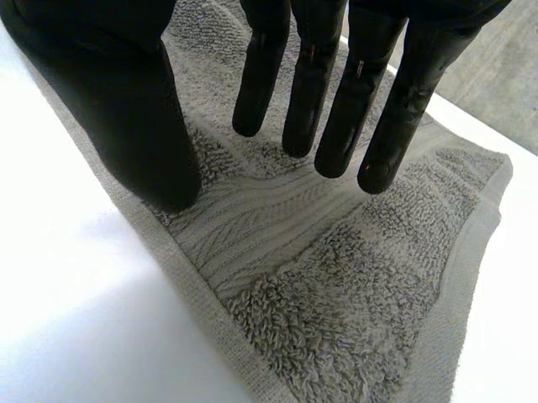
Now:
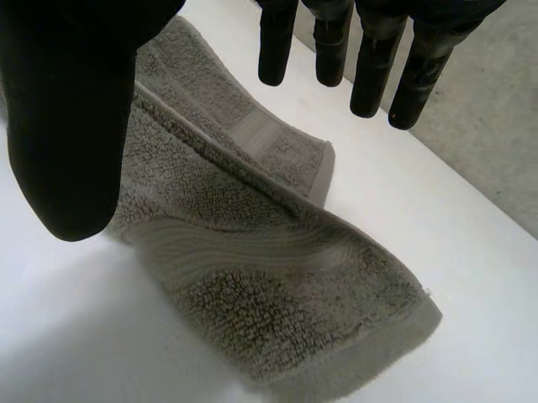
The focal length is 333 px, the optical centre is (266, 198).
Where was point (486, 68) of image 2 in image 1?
out of view
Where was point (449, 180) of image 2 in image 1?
out of view
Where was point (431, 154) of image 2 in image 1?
out of view
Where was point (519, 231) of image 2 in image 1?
out of view
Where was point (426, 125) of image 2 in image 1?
out of view
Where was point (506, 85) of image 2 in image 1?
out of view
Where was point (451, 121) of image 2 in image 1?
out of view
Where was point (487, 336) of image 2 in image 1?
out of view
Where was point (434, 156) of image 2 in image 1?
out of view
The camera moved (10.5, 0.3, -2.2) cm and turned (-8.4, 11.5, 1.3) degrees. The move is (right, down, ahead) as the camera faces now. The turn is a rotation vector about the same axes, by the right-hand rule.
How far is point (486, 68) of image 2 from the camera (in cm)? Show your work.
Match in image 1: out of view, so can't triangulate
Depth by eye ≈ 51.0 cm
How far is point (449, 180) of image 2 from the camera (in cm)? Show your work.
Match in image 1: out of view, so can't triangulate
Depth by eye ≈ 52.9 cm
